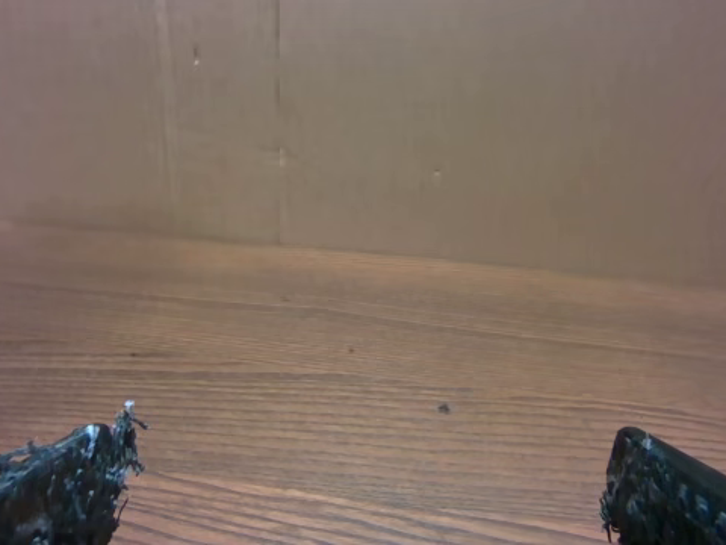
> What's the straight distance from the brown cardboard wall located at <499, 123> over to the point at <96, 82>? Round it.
48 cm.
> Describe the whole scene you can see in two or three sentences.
A brown surface with wood grain stretches across the lower part of the view, with a few small dark specks on it. Behind it stands a plain tan, cardboard-like panel with faint creases and small marks. My two dark, ragged-looking gripper fingers show at the bottom left and bottom right, with nothing between them.
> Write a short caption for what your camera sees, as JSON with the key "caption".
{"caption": "An open gripper with worn dark fingertips over an empty wood-grain surface"}
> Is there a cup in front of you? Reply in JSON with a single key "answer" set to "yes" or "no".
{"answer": "no"}
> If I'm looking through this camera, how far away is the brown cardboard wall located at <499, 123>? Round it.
55 cm.
